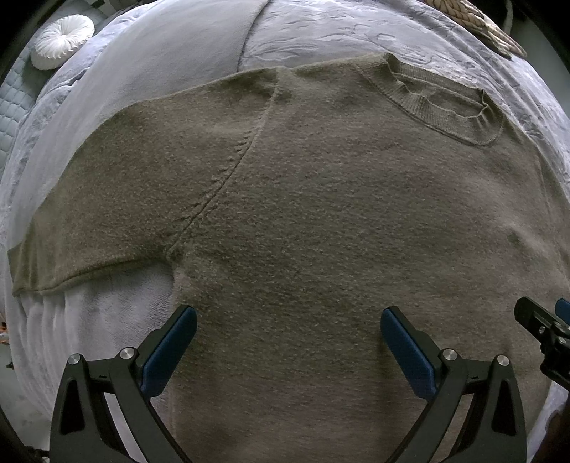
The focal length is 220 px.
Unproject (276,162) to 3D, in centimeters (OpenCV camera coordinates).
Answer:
(-0.6, -4.7, 12.9)

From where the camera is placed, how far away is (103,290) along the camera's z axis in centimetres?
11.7

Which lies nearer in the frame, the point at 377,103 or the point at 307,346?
the point at 307,346

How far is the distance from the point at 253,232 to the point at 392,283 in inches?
3.24

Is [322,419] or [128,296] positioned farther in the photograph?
[128,296]

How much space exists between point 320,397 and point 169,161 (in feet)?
0.580

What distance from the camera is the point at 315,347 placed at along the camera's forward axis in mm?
104

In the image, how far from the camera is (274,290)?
113 millimetres

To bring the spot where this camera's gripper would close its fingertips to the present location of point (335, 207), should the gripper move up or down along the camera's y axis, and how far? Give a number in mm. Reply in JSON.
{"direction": "up", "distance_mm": 53}

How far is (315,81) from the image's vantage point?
0.143 m

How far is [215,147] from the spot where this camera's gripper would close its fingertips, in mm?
108

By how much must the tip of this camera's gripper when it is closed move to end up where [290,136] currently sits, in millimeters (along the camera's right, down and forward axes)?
(2, -102, 3)

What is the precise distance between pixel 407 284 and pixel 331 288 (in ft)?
0.145

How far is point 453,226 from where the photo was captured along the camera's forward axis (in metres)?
0.110

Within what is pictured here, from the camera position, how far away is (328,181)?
12.5 centimetres

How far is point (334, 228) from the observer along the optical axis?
119 millimetres

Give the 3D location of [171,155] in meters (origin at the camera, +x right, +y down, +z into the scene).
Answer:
(-0.083, -0.060, 0.133)

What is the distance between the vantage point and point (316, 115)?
136 mm

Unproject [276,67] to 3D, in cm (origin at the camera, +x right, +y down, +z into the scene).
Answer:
(-0.9, -14.7, 14.5)

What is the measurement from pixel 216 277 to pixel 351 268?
73 mm

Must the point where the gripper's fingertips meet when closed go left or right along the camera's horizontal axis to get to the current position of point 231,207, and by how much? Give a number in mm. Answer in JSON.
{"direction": "left", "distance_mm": 33}

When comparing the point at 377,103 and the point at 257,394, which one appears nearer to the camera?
the point at 257,394

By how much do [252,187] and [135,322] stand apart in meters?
0.117

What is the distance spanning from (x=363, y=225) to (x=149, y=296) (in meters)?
0.136

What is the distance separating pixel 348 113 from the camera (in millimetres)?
135
